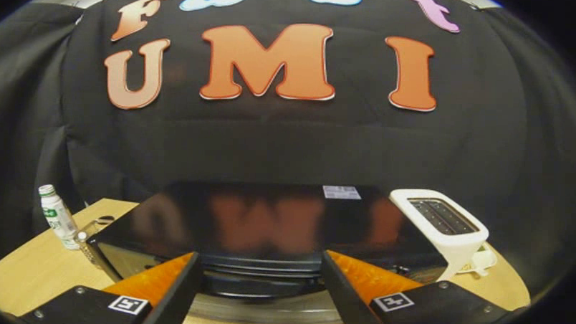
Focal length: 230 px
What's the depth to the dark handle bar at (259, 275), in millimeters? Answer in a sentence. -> The distance between the lens and the dark handle bar at (259, 275) is 156 mm.
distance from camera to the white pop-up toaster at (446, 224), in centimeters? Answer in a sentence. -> The white pop-up toaster at (446, 224) lies at roughly 30.1 cm from the camera.
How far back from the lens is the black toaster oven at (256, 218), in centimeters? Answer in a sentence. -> From the lens, the black toaster oven at (256, 218) is about 23.7 cm away.
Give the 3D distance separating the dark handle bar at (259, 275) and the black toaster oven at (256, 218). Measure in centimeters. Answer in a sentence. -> Going straight from the dark handle bar at (259, 275) to the black toaster oven at (256, 218) covers 8.8 cm.
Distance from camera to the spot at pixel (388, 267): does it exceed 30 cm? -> no
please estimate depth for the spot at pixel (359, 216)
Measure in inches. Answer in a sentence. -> From where the picture was taken, the spot at pixel (359, 216) is about 9.9 in away.
